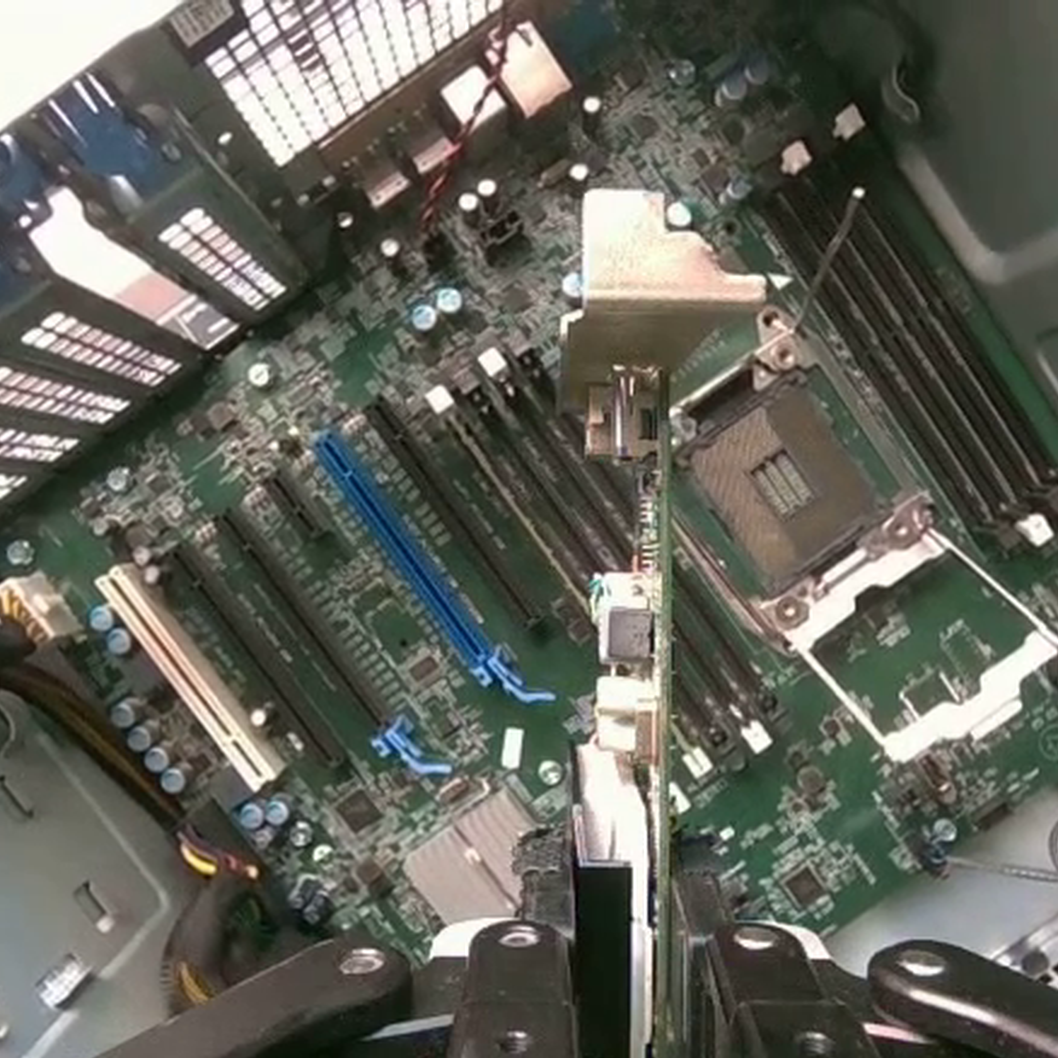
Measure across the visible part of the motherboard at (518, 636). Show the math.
Real size ≈ 30.5 cm
Edge pixels: (251, 842), (970, 291)
Apparent size = sqrt((970 - 251)^2 + (842 - 291)^2) = 906 px
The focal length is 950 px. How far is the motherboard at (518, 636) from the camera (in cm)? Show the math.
Depth = focal length * real size / apparent size = 950 * 30.5 / 906 = 32.0 cm
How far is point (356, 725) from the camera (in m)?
0.32
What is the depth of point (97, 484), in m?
0.32
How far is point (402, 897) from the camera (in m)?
0.33
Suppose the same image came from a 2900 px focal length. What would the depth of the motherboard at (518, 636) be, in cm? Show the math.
Depth = focal length * real size / apparent size = 2900 * 30.5 / 906 = 97.6 cm
